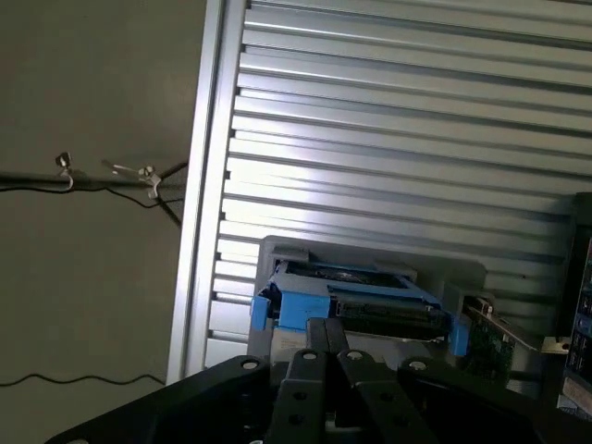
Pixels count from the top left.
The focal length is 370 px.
the surface at <218, 141> depth from viewpoint: 351 millimetres
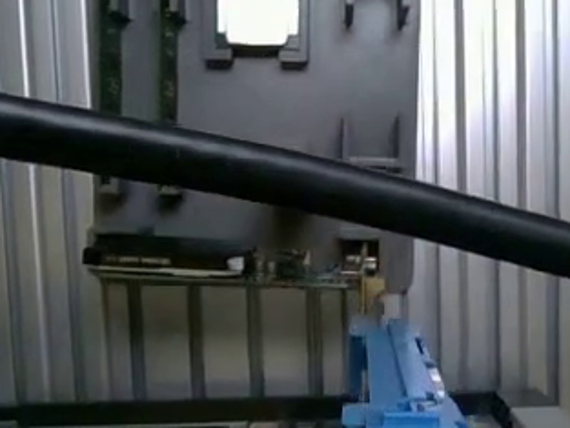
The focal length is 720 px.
the surface at <244, 410> depth from viewpoint: 464 millimetres
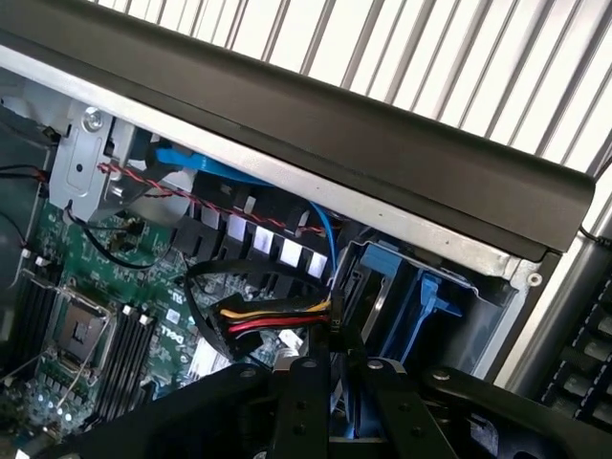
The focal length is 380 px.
the surface at <299, 267> depth from viewpoint: 242 millimetres
